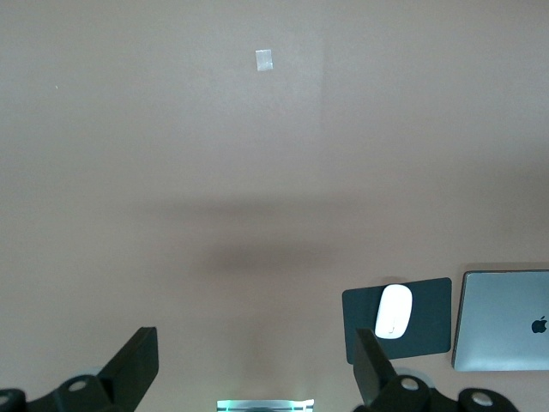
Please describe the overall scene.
The photo shows a plain, pale beige surface, with a few items near the right edge, including a silver laptop and a white mouse on a dark mouse pad. Black gripper fingers extend in from the bottom, and a shiny object with greenish edges is partly visible between them. A small pale square lies alone near the top.
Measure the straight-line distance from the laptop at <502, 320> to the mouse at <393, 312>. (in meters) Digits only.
0.218
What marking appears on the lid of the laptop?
A dark apple-shaped logo
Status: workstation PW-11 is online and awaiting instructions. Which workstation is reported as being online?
The workstation reported as online is PW-11.
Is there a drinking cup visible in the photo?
No, there is no drinking cup visible.
